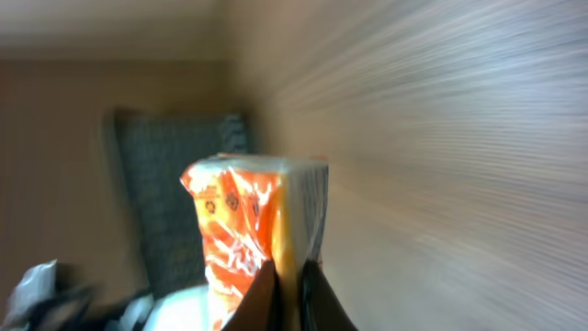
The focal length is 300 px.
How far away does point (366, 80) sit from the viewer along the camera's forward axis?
234 millimetres

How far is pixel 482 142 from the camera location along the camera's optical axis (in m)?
0.150

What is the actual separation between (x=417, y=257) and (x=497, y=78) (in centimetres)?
12.9

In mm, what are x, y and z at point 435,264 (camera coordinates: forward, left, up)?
(195, -95, -65)

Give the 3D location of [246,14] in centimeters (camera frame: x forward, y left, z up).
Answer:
(53.5, 8.0, 27.1)

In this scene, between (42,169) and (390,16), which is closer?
(390,16)

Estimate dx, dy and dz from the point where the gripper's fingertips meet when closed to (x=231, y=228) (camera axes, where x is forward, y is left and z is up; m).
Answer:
(0.007, 0.020, 0.013)

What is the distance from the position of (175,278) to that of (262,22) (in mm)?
505

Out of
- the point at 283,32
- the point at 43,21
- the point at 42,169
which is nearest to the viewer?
the point at 283,32

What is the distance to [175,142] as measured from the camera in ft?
1.898

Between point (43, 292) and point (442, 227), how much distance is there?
1.404 feet

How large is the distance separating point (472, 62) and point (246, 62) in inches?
19.77

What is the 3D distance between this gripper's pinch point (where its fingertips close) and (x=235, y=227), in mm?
24

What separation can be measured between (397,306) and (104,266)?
0.659 meters

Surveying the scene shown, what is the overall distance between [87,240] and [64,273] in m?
0.293

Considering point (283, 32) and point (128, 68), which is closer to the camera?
point (283, 32)

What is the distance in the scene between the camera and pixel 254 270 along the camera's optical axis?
9.9cm

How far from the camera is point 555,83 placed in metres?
0.117

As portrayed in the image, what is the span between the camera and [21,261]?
0.596 m

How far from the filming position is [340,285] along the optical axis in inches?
13.46

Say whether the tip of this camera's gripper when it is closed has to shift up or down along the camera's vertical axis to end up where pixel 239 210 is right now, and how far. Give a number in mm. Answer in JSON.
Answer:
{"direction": "up", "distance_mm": 20}

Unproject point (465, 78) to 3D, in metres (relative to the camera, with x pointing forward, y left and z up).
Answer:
(0.153, -0.090, 0.045)

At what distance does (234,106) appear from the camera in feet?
2.503

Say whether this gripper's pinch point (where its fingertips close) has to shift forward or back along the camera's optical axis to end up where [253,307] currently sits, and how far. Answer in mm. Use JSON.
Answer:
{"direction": "back", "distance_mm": 31}

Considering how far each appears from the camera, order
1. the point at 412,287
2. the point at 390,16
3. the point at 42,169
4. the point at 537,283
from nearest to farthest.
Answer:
the point at 537,283 < the point at 390,16 < the point at 412,287 < the point at 42,169

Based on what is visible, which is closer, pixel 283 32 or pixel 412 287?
pixel 412 287

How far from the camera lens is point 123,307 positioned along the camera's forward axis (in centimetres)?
38.4
